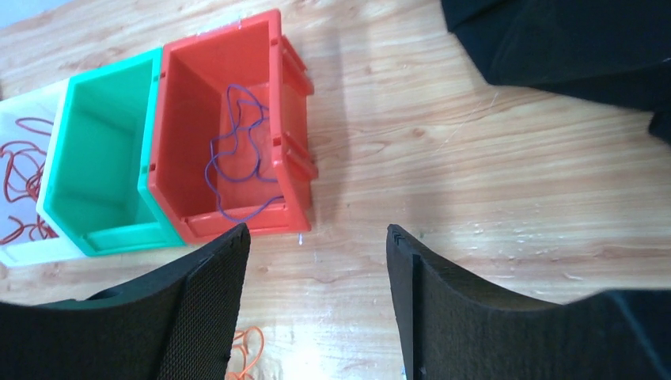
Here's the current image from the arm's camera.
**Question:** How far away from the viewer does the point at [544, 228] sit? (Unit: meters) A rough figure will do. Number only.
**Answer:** 0.24

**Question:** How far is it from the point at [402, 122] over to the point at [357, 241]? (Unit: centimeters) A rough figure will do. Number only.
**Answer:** 11

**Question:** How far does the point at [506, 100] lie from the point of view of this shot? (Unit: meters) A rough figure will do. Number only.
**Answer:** 0.28

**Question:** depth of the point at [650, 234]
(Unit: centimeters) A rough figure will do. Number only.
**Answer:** 22

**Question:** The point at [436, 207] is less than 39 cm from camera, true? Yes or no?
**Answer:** yes

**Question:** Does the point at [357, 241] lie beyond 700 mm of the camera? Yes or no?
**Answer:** no

